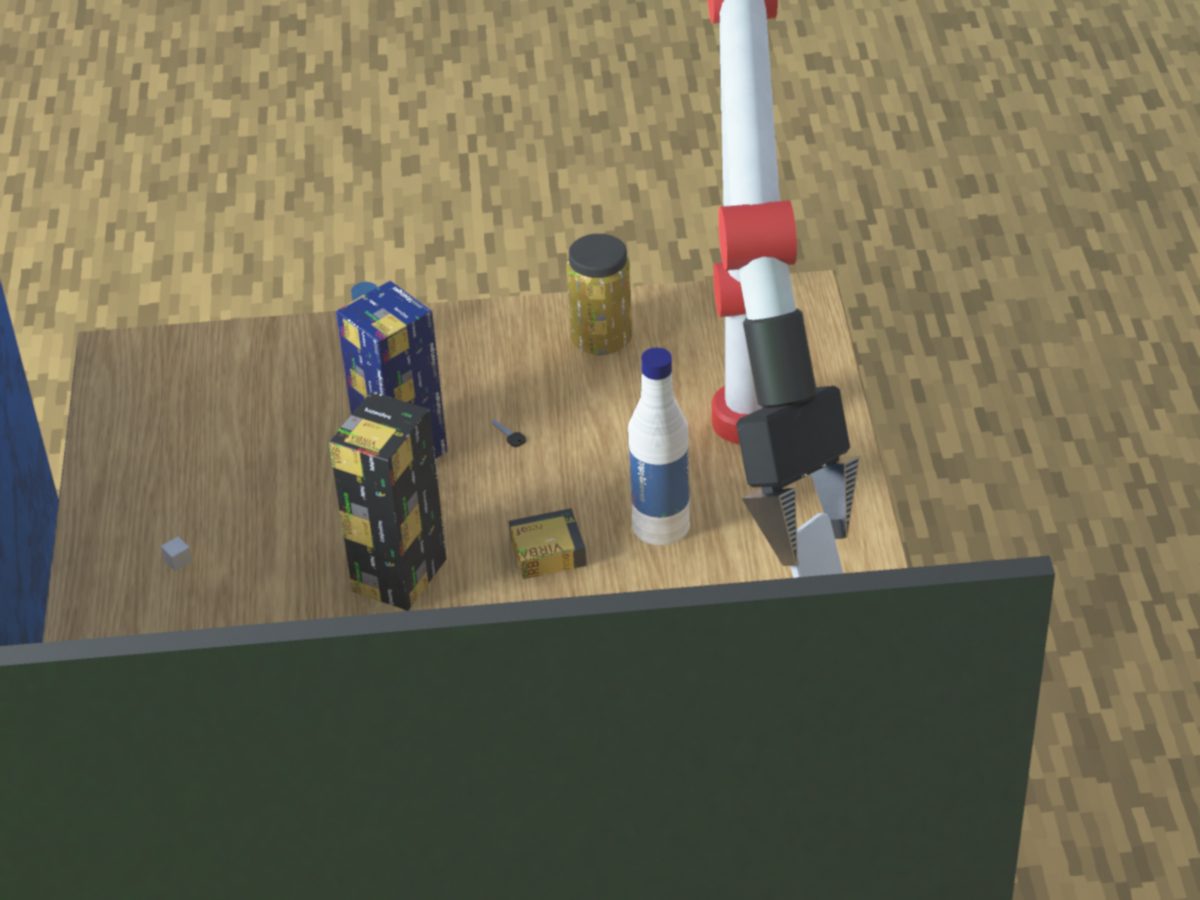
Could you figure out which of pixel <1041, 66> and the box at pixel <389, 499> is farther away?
pixel <1041, 66>

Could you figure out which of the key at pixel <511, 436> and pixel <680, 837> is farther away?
key at pixel <511, 436>

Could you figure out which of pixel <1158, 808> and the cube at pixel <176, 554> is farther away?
pixel <1158, 808>

